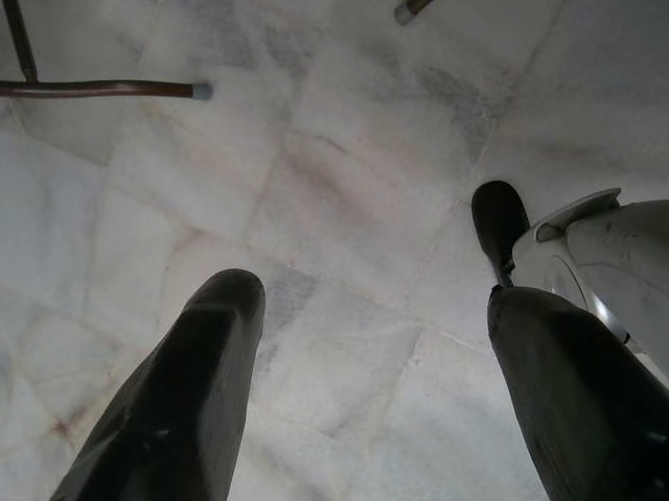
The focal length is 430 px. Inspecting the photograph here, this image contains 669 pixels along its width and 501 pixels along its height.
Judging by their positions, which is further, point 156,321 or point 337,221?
point 156,321

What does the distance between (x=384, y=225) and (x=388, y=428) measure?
0.333 metres

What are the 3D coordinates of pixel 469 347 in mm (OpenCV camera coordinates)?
(208, 148, 647)

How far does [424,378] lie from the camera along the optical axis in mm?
668

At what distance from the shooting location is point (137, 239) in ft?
2.441

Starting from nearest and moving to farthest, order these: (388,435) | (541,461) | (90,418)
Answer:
(541,461)
(388,435)
(90,418)

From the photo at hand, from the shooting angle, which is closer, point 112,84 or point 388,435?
point 112,84

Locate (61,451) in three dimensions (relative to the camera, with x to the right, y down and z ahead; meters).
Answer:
(-0.555, 0.408, 0.857)

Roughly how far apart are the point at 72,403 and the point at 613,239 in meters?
0.962

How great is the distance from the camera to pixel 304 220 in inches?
26.48

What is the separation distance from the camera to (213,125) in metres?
0.685

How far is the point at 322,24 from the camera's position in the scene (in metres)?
0.627

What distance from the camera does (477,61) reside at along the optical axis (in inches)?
23.16

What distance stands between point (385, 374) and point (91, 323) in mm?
558

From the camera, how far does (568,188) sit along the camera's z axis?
588mm

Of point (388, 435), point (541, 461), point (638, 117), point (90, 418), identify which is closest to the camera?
point (541, 461)

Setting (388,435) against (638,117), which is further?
(388,435)

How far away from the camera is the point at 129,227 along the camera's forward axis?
0.745 meters

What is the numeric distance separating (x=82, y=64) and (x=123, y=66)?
0.090 m

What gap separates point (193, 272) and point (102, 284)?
0.639 ft

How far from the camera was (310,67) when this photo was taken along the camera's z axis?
25.16 inches

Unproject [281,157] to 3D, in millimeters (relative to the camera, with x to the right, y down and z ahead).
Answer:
(-83, -148, 667)

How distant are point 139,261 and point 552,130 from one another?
69.5cm
